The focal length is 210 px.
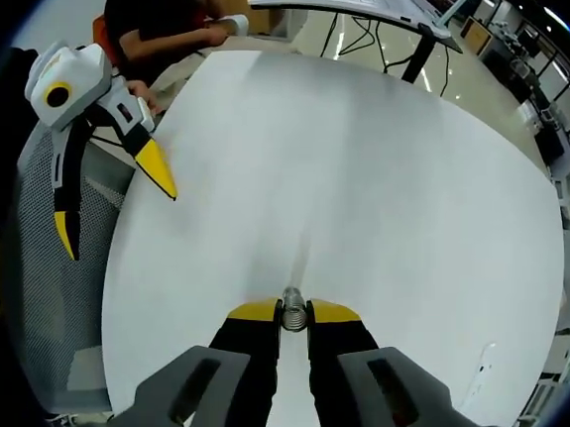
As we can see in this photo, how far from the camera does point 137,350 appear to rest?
17.2 centimetres

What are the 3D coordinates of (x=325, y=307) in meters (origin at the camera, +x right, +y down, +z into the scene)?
(0.021, 0.049, 0.100)

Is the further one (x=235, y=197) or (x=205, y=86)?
(x=205, y=86)

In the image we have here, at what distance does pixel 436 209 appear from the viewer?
0.725ft

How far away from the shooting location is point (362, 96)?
0.887 ft

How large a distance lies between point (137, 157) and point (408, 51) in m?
2.581

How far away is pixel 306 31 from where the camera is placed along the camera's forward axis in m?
1.518

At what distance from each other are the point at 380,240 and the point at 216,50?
810 mm

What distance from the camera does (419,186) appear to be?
23.0 centimetres

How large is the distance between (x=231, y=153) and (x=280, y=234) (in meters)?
0.115

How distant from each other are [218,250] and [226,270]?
0.023m

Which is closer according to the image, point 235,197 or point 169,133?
point 235,197

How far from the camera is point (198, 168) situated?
9.27 inches

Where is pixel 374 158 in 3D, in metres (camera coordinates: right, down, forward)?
(0.111, -0.069, 0.240)

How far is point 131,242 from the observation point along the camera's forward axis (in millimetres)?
210

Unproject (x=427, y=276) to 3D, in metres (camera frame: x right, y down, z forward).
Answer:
(0.168, 0.076, 0.199)

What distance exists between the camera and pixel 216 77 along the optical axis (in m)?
0.284

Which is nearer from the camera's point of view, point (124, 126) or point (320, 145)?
point (124, 126)

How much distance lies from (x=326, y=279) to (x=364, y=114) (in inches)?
8.94

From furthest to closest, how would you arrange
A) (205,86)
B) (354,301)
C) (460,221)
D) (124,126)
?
(205,86), (460,221), (354,301), (124,126)

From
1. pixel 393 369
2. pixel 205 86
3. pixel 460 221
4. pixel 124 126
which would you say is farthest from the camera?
pixel 205 86

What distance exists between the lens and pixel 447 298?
189mm

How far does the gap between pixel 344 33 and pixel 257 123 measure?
7.504ft
